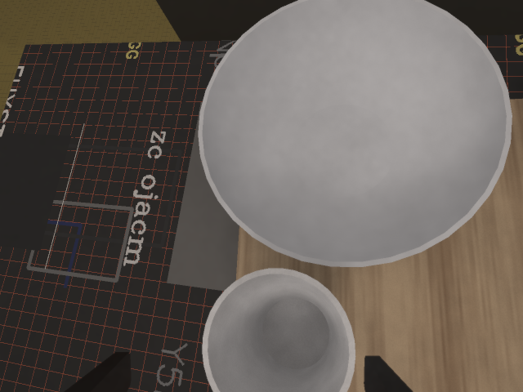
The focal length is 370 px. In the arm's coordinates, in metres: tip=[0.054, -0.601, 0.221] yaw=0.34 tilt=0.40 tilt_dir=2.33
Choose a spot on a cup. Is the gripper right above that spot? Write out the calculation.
Cup: at (278, 336)
Going straight down, the gripper lands at: (287, 338)
Gap right in the image ≈ -0.007 m
Gap up in the image ≈ 0.001 m
Image right, in the arm's axes = (cos(yaw), sin(yaw)) = (cos(0.34), sin(0.34)) = (0.943, 0.333)
Image up, in the arm's axes = (-sin(yaw), cos(yaw)) = (-0.333, 0.943)
Move = gap right × image right + gap up × image up = -0.007 × (0.943, 0.333) + 0.001 × (-0.333, 0.943) = (-0.007, -0.001) m
Goal = tip + move = (0.054, -0.601) + (-0.007, -0.001) = (0.047, -0.602) m
Distance to move = √((-0.007)² + (-0.001)²) = 0.007 m
Lined up (within 0.02 m)? 0.007 < 0.02, so yes
